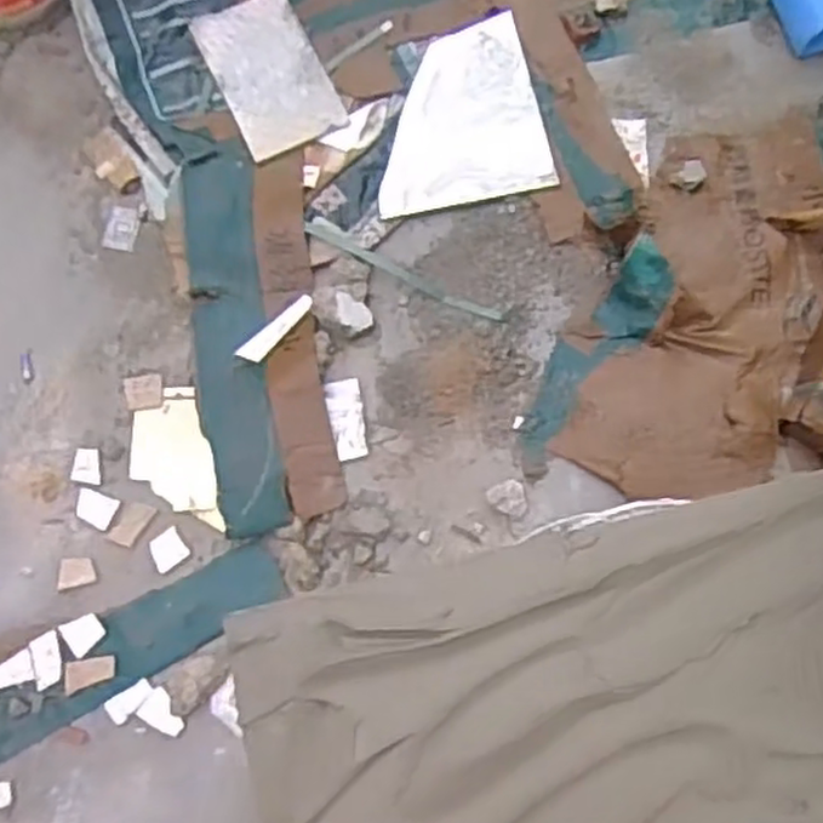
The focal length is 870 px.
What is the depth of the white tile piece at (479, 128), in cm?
117.6
